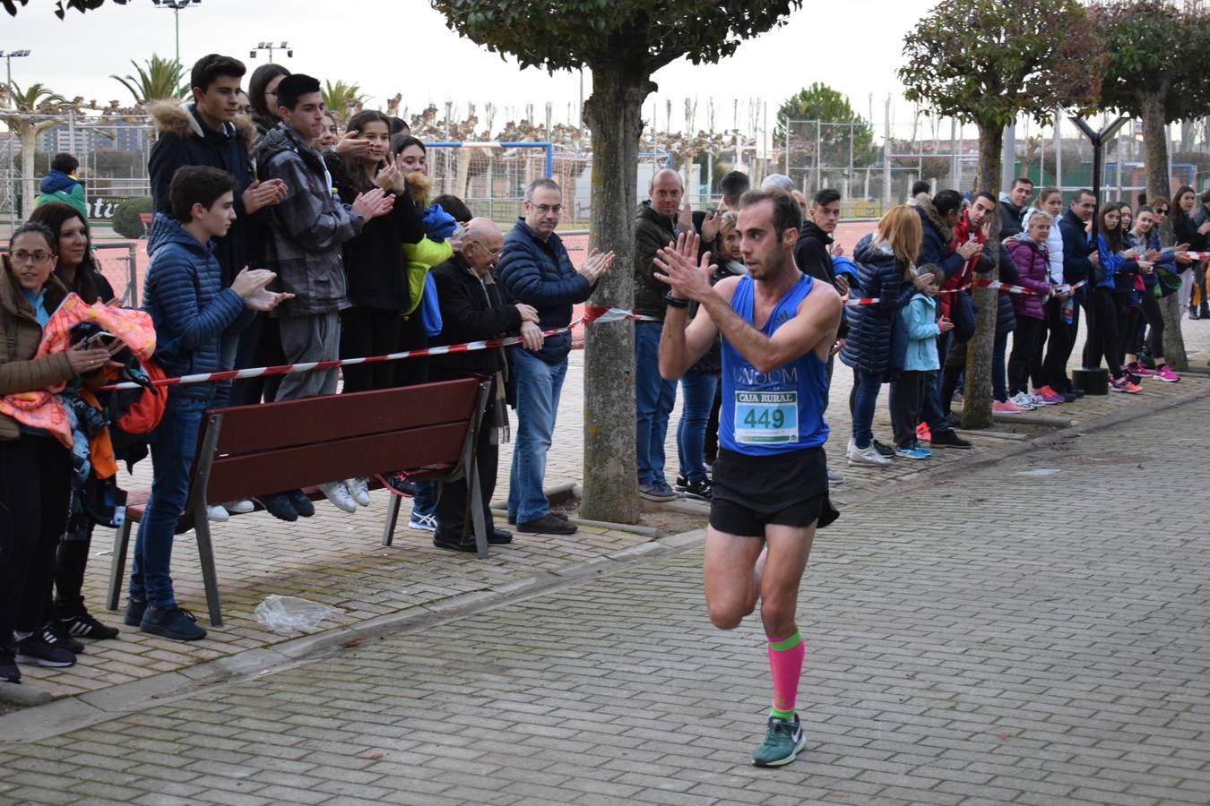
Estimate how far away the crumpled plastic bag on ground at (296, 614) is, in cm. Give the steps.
Opposite edges: (256, 606), (333, 615)
Real size ≈ 36.4 cm
Apparent size = sqrt((333 - 256)^2 + (615 - 606)^2) = 78 px
Focal length ≈ 1540 px
Distance = focal length * real size / apparent size = 1540 * 36.4 / 78 = 718.7 cm
